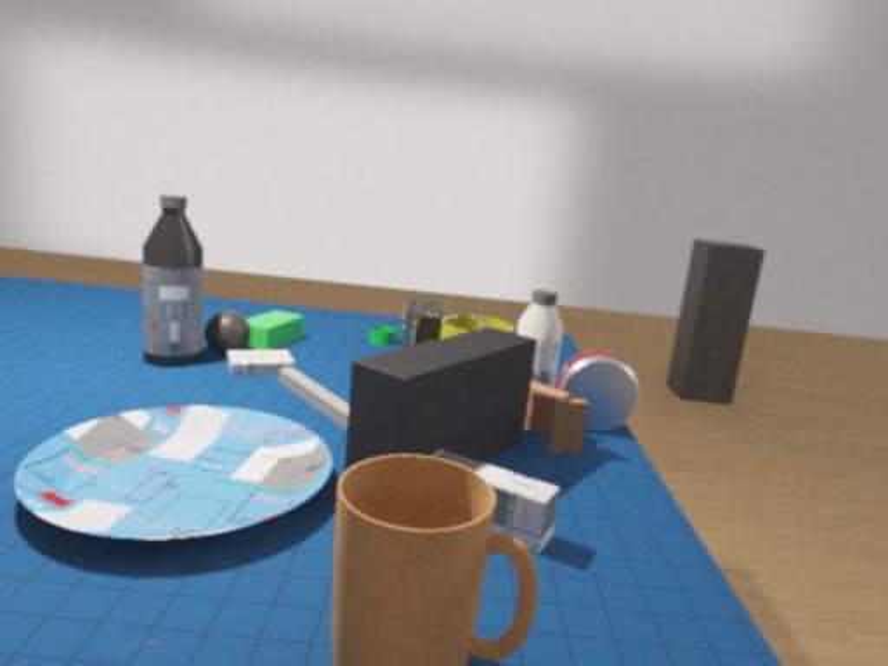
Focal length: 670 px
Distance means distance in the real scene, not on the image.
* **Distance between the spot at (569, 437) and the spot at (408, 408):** 0.217 m
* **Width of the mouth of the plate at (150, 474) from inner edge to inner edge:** 0.222 m
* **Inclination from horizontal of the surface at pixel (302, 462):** 31 degrees
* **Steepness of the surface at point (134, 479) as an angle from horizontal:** 0 degrees
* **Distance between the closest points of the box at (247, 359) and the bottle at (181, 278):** 0.031 m
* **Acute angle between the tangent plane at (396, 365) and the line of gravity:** 89 degrees
